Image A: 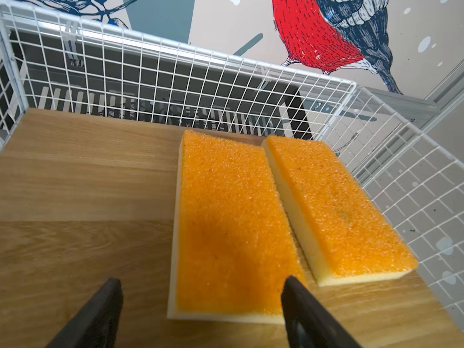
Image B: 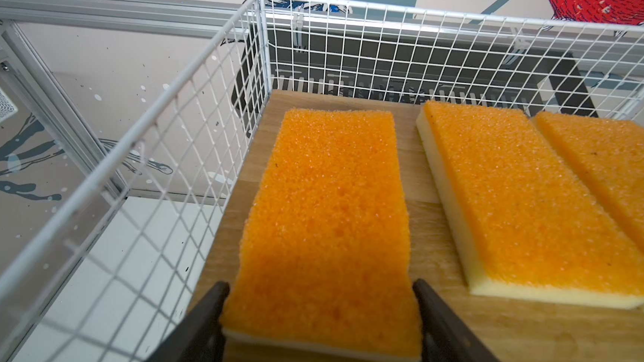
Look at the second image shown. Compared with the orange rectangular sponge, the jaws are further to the left in the image.
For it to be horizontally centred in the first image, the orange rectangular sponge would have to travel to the left.
